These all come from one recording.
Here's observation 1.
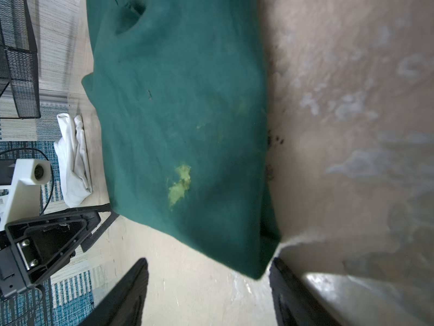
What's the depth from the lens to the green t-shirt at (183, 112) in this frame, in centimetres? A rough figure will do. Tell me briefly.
The green t-shirt at (183, 112) sits about 10 cm away.
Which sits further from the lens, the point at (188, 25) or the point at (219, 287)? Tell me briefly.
I think the point at (219, 287).
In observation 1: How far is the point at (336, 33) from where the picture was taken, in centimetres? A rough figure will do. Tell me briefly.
The depth is 7 cm.
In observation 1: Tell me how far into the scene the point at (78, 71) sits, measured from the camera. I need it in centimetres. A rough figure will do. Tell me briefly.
Close to 45 cm.
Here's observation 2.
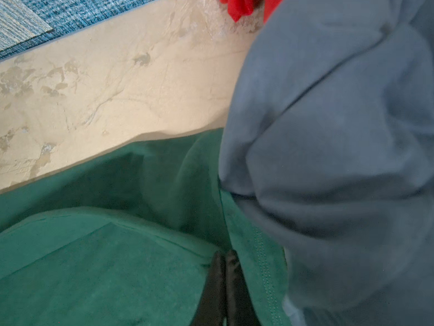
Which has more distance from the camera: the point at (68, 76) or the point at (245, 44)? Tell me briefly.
The point at (68, 76) is more distant.
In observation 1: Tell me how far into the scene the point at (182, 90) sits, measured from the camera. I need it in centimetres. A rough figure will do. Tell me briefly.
10 cm or so.
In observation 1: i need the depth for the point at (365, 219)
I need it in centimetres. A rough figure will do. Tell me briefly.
I'd estimate 7 cm.
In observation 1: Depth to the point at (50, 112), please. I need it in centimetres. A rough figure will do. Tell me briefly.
Approximately 68 cm.
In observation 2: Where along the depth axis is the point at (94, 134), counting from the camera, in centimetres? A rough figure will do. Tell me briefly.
Somewhere near 23 cm.
